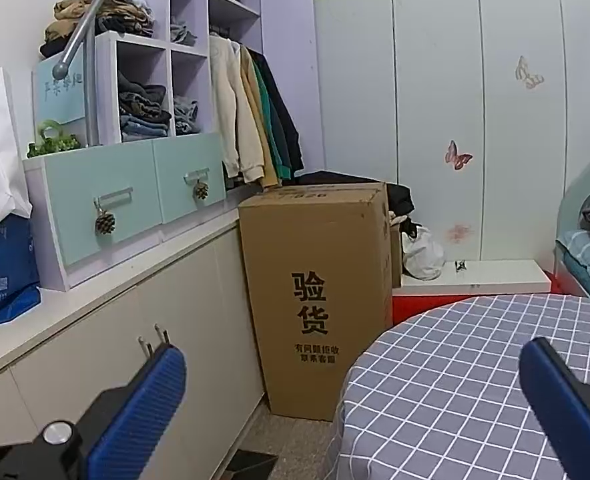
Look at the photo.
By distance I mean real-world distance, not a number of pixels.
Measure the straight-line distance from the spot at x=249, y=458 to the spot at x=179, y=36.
Approximately 1489 millimetres
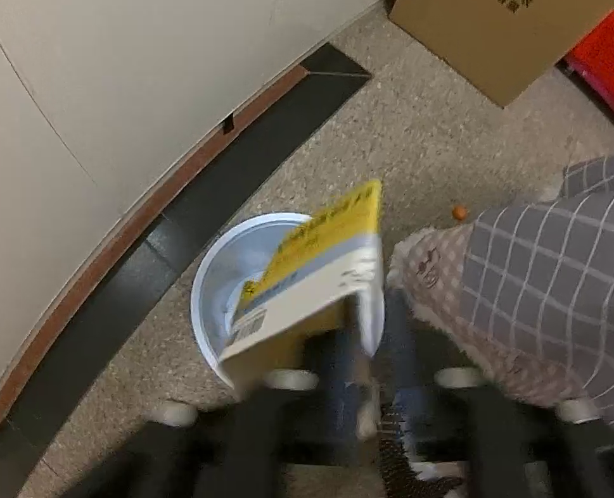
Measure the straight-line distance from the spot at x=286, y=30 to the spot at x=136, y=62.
Approximately 349 millimetres
